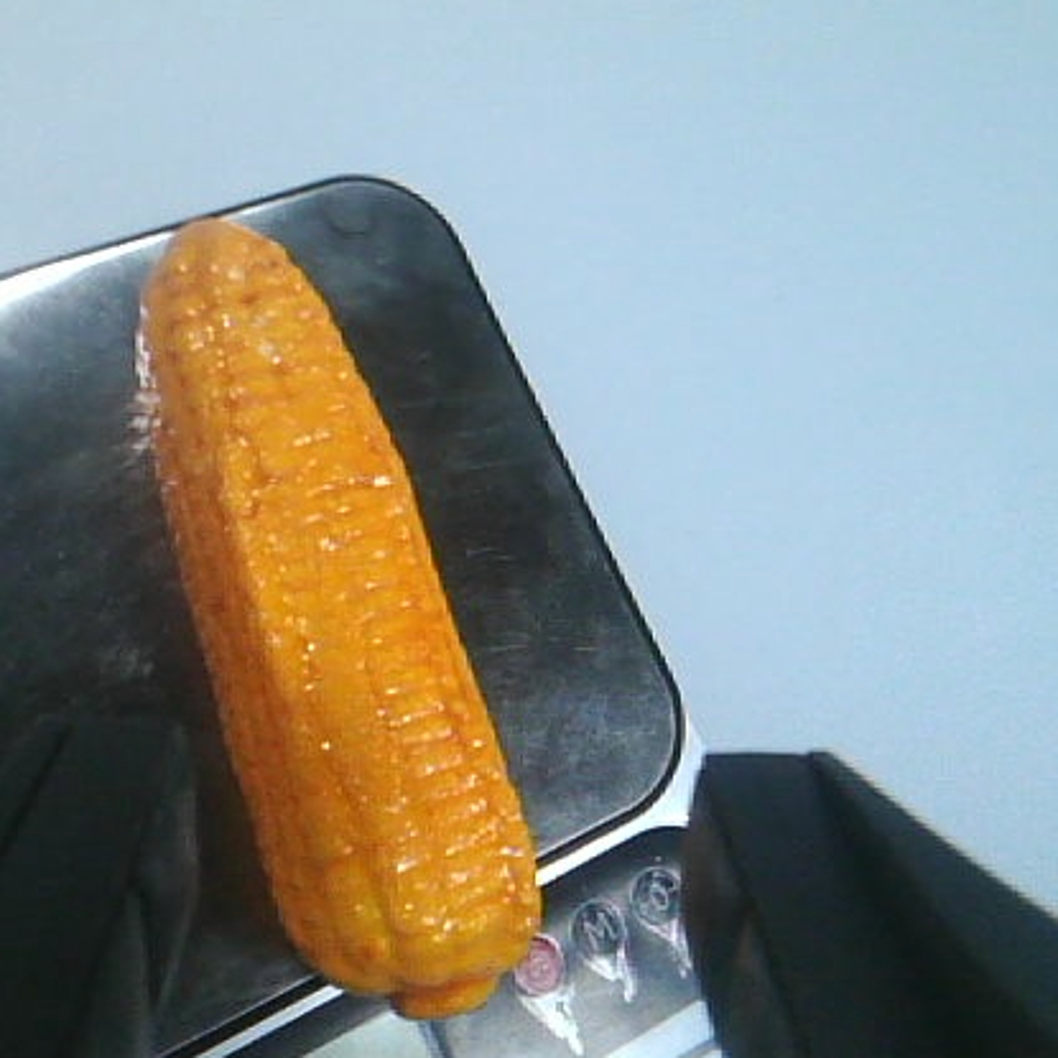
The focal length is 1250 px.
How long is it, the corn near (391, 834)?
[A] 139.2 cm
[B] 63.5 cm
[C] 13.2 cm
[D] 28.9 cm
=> C
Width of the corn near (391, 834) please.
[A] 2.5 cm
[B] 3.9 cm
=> B
